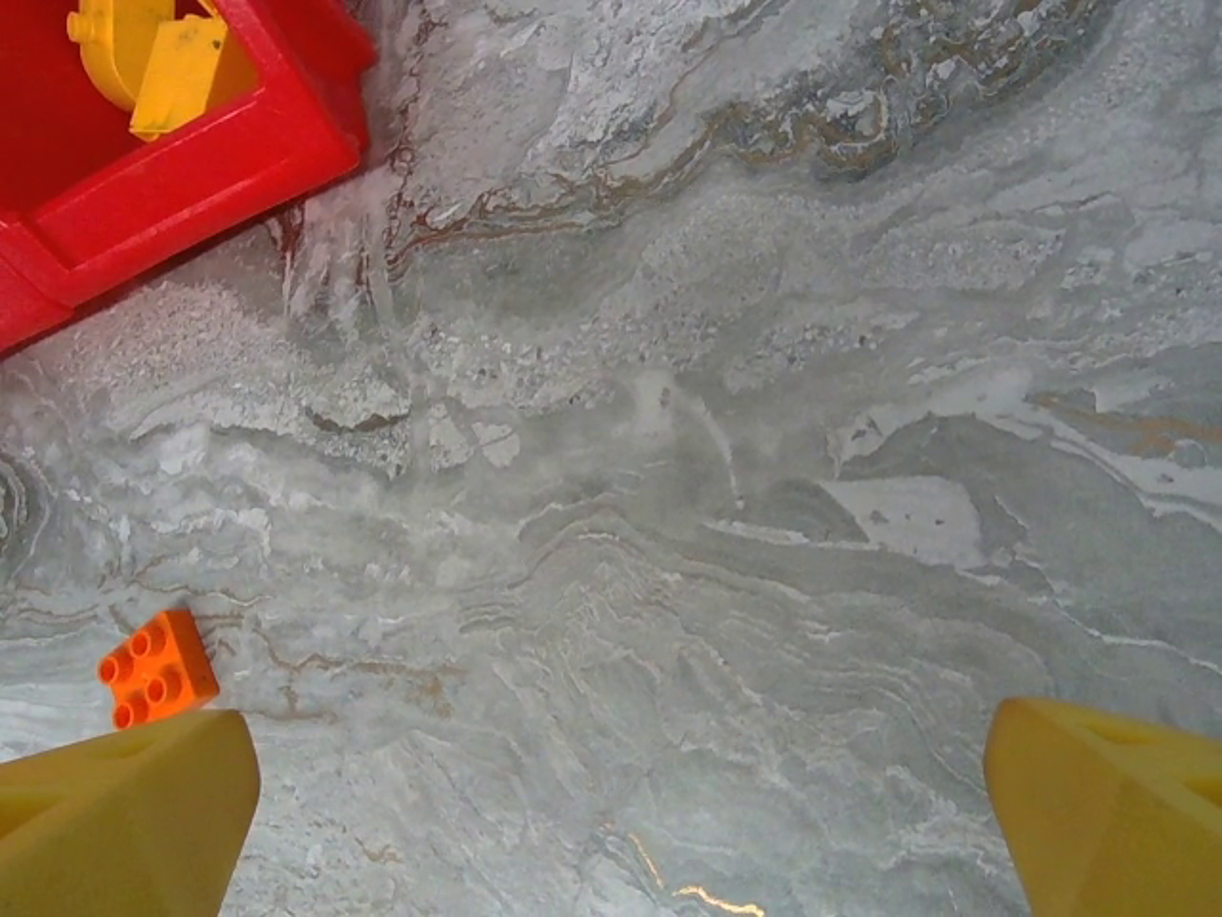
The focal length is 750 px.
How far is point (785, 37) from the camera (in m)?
0.198
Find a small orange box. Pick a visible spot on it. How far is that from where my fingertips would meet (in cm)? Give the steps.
Where the fingertips would meet: at (621, 741), depth ≈ 9.3 cm
Small orange box: at (159, 677), depth ≈ 22.8 cm
Ahead = object depth - fingertip depth = 22.8 - 9.3 = 13.5 cm
Right of the fingertips ≈ -14.1 cm
Down from the fingertips ≈ 3.2 cm
Total distance = √(ahead² + right² + down²) = √(13.5² + (-14.1)² + 3.2²) = 19.8 cm
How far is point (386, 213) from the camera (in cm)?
23.8
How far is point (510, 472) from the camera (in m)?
0.209
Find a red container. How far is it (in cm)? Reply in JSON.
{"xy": [100, 205], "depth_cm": 22.3}
